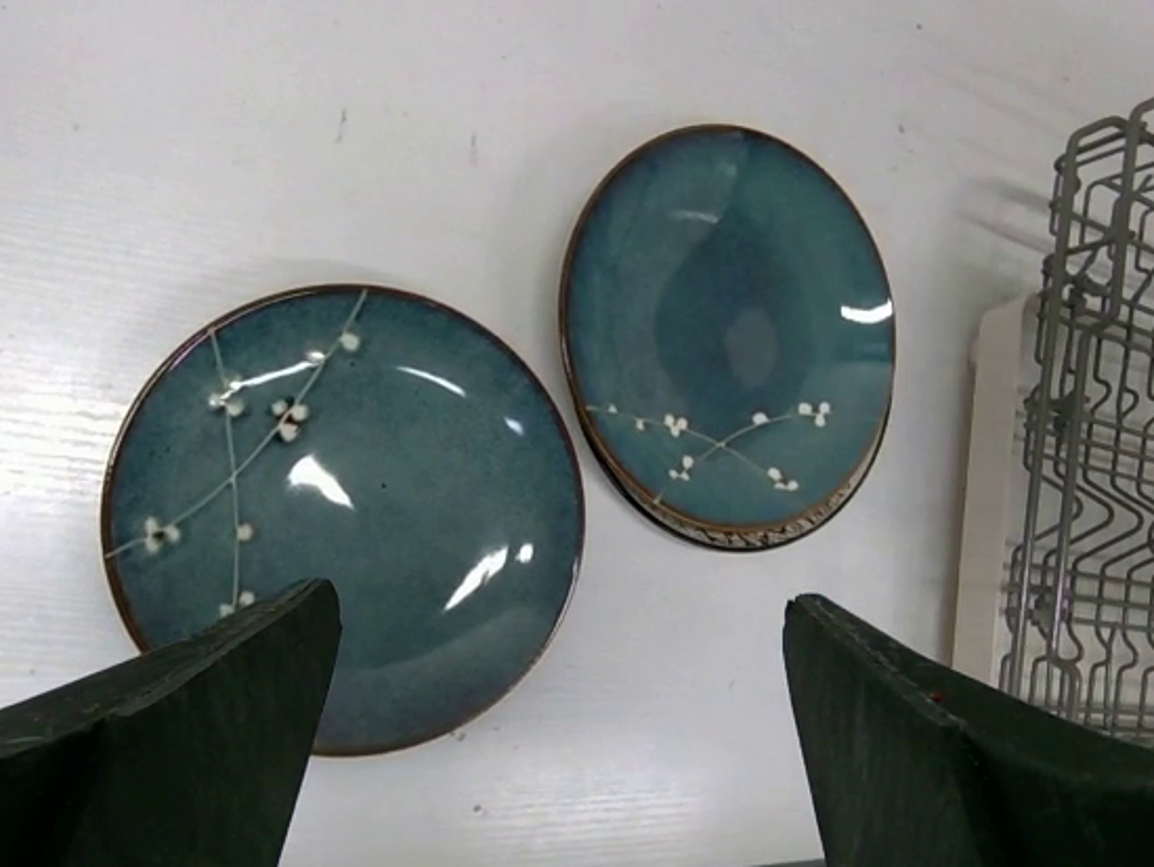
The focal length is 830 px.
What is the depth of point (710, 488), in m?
0.440
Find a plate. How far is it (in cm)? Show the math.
Location: (349, 435)
Edge pixels: (144, 387), (552, 629)
Apparent size = √((552 - 144)² + (629 - 387)²) = 474 px
Real size ≈ 20.9 cm
Distance from the camera = focal length · real size / apparent size = 830 · 20.9 / 474 = 36.6 cm
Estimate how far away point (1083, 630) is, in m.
0.538
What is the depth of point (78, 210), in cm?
34.2
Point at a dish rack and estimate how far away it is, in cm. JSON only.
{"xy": [1119, 645], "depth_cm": 55.4}
